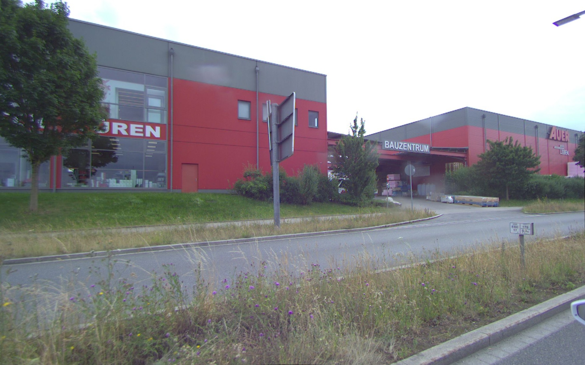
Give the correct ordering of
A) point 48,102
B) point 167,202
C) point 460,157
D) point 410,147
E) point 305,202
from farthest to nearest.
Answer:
point 460,157 > point 410,147 > point 305,202 > point 167,202 > point 48,102

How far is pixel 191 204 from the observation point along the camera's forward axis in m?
17.1

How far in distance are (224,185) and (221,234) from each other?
49.3 ft

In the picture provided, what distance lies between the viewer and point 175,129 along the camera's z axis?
22097 mm

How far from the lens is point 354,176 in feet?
72.4

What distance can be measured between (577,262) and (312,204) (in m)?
15.2

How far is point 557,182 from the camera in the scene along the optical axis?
32314mm

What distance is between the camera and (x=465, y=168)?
108 feet

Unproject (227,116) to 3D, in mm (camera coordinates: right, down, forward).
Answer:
(-5351, -5244, 24010)

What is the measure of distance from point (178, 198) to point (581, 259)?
1737cm

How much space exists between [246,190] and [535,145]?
49.2m

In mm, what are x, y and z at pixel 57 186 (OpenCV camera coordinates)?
(-14788, 110, 18710)

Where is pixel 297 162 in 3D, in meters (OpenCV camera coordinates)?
(0.29, -1.93, 26.84)

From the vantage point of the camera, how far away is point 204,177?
22.9m

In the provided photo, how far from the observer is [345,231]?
10.4 meters

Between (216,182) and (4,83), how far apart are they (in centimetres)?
1330

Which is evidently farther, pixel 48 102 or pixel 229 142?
pixel 229 142

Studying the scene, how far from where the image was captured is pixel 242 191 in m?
22.0

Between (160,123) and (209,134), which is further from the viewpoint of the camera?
(209,134)

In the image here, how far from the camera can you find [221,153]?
23.6 meters

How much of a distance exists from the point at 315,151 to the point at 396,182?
21.5 meters

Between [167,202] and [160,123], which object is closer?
[167,202]

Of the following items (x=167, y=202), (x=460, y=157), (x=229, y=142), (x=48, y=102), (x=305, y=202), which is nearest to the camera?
(x=48, y=102)
